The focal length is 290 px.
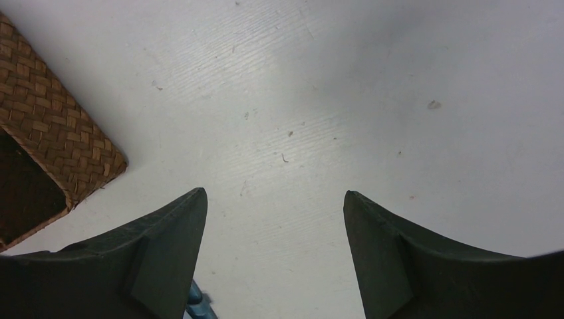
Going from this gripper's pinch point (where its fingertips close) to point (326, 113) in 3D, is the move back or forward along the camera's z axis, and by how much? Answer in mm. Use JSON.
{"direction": "forward", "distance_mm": 120}

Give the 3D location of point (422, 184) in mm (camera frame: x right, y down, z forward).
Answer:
(145, 26, 291)

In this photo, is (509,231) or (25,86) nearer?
(25,86)

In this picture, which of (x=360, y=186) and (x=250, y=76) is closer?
(x=250, y=76)

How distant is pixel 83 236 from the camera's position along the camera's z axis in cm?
37.3

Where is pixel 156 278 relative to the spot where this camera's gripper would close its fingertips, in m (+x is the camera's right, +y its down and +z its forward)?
(-0.035, 0.018, -0.062)

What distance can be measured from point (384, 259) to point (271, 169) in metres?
0.215

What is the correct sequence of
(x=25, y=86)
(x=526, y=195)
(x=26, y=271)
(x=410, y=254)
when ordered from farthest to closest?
(x=526, y=195) → (x=25, y=86) → (x=410, y=254) → (x=26, y=271)

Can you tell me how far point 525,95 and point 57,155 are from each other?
15.91 inches

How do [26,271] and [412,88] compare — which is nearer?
[26,271]

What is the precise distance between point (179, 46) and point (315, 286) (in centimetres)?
31.8

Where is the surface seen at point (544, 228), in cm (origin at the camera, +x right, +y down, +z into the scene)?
(27.7, 7.3, 29.8)

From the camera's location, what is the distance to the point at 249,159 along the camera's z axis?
0.980ft

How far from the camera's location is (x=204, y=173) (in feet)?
1.022

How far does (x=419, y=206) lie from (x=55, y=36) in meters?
0.391

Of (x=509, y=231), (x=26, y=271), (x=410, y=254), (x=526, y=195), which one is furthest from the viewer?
(x=509, y=231)

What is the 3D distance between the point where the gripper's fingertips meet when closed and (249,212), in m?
0.186

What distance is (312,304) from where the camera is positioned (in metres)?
0.384

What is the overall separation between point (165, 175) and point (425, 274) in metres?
0.298

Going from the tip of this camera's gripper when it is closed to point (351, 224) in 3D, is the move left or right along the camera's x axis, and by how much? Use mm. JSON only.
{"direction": "right", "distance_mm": 36}

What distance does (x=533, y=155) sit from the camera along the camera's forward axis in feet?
0.872

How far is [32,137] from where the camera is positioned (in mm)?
233

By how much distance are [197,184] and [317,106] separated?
156mm

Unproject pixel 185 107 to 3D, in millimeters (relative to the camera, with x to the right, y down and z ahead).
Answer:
(-91, -50, 281)

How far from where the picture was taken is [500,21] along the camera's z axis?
0.223 meters

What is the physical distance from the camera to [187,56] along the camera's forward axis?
259 mm

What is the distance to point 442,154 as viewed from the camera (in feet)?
0.902
